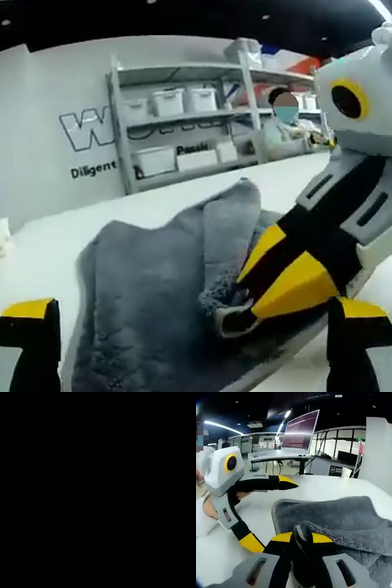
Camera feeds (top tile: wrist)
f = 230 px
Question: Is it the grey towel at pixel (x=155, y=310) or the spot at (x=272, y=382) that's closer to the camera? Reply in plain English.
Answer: Between the grey towel at pixel (x=155, y=310) and the spot at (x=272, y=382), the one that comes first in depth is the spot at (x=272, y=382).

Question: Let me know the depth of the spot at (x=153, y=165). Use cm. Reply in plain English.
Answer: The depth of the spot at (x=153, y=165) is 236.0 cm.

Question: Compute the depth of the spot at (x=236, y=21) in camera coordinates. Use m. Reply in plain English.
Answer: The estimated depth of the spot at (x=236, y=21) from the camera is 2.605 m.

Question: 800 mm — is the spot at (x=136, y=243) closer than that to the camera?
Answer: yes

